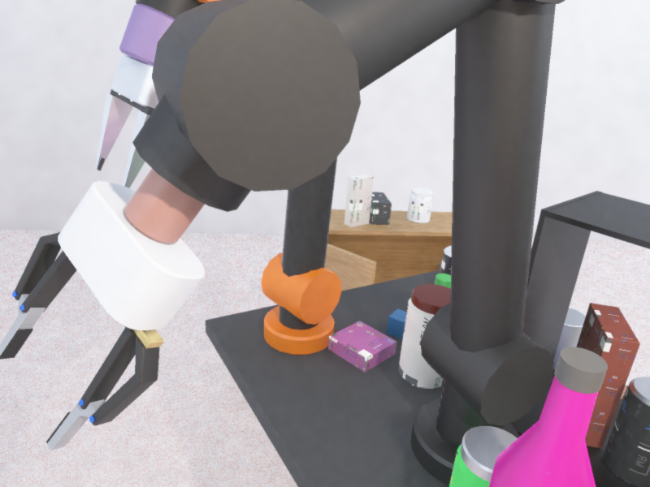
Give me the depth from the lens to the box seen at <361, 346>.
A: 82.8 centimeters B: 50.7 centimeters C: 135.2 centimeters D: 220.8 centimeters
A: 82.8 centimeters
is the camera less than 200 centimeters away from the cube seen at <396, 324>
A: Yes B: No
A: Yes
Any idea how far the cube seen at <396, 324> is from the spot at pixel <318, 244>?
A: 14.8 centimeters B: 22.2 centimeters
B: 22.2 centimeters
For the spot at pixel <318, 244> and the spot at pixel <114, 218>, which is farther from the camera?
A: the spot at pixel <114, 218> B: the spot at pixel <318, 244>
B: the spot at pixel <318, 244>
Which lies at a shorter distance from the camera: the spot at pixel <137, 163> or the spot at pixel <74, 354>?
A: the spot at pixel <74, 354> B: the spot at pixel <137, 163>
B: the spot at pixel <137, 163>
